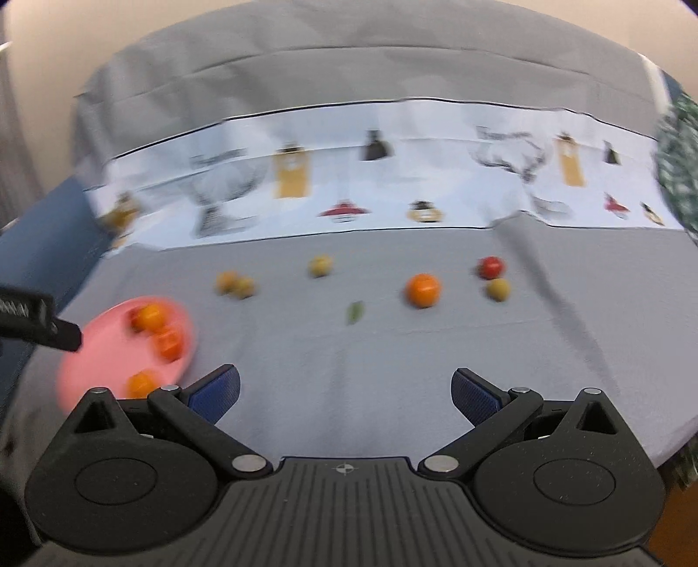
Input: Say which is nearer to the lens: the leaf seen at (356, 312) or pixel (328, 186).
Output: The leaf seen at (356, 312)
Input: what is distance of the grey sheet seen at (349, 349) to the camera
Output: Approximately 13.3 in
Input: Less than 30 in between the lens and pixel (428, 299)? Return a boolean.
Output: True
Input: From the camera's point of view, which is nearer: pixel (528, 374) or pixel (351, 111)?
Output: Pixel (528, 374)
Input: Could you estimate how far pixel (499, 402) is from the camera?
Output: Approximately 3.5 in
Input: How far into the scene is pixel (240, 408), counting from the camera?
Output: Approximately 11.3 in
